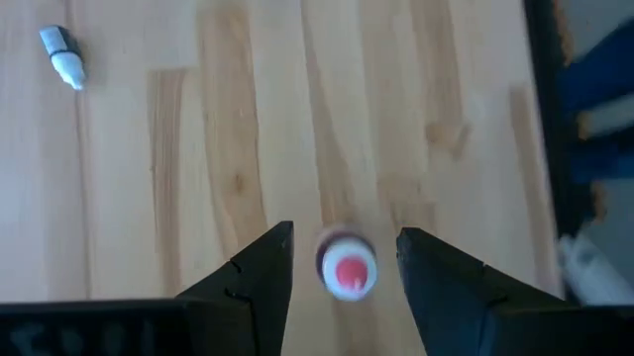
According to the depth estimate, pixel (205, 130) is 256mm from the camera.
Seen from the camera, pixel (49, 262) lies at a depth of 247mm.
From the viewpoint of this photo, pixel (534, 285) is 256mm away.
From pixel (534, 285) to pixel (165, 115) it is 326mm.
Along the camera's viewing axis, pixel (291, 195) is 255mm out.
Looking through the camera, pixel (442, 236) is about 256mm away.
